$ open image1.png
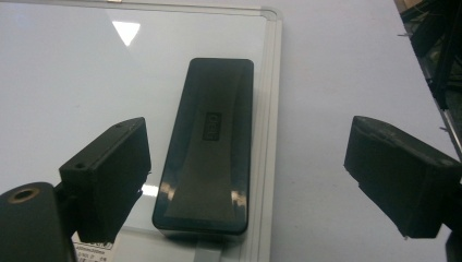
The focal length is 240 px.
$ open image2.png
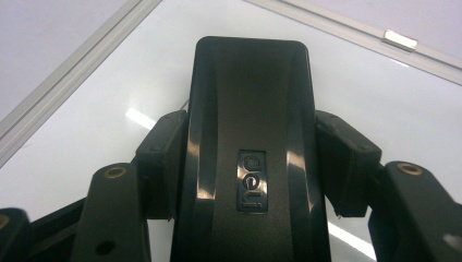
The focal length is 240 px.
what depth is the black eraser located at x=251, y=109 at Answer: 8.5 cm
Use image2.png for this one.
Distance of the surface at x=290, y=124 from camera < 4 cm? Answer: No
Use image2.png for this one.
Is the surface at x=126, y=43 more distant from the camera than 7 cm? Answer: Yes
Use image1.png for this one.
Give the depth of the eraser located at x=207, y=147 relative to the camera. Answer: 14.7 cm
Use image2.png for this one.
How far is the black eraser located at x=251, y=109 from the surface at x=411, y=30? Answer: 14.7 cm
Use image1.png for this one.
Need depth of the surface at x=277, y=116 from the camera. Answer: 19.1 cm
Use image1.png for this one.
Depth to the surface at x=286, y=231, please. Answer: 15.2 cm
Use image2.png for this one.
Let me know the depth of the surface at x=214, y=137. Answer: 8.1 cm
